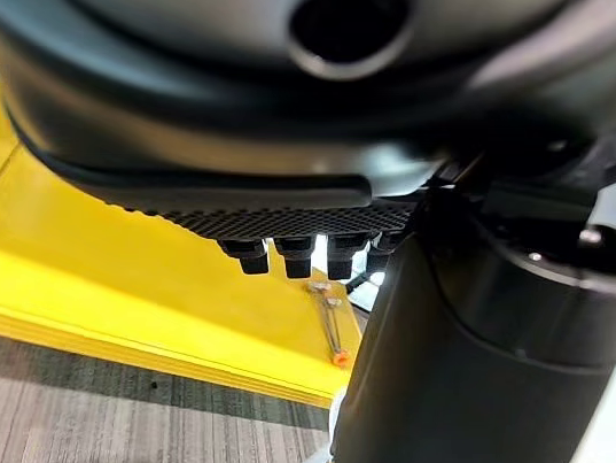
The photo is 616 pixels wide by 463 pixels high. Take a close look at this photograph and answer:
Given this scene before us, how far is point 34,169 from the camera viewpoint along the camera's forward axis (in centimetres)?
53.9

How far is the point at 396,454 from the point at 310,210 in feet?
0.185

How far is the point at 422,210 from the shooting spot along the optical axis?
0.072 meters

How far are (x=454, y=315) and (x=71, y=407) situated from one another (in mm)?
672

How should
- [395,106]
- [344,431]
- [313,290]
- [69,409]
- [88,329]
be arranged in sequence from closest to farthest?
[395,106], [344,431], [88,329], [69,409], [313,290]

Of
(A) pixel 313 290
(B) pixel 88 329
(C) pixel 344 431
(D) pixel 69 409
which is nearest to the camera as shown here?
(C) pixel 344 431

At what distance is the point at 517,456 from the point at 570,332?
26 millimetres

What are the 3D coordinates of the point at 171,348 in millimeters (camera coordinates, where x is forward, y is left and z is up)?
(503, 200, -172)

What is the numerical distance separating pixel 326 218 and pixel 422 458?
0.056 m

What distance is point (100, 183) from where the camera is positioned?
0.206ft

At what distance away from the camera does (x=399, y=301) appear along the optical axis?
0.224 ft

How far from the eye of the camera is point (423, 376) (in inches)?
2.44

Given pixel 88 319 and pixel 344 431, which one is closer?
pixel 344 431

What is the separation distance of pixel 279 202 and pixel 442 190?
1.26 inches

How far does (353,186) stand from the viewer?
0.212ft

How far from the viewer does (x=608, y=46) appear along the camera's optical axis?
0.145ft

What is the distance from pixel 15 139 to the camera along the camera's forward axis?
0.547 metres

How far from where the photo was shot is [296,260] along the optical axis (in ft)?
0.467

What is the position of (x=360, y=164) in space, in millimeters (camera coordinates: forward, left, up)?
(61, -9, 11)

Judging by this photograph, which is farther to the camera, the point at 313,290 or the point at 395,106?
the point at 313,290

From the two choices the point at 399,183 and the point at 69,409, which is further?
the point at 69,409

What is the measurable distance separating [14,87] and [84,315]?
48.4 centimetres

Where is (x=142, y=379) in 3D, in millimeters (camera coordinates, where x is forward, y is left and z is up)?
(636, 308, -276)
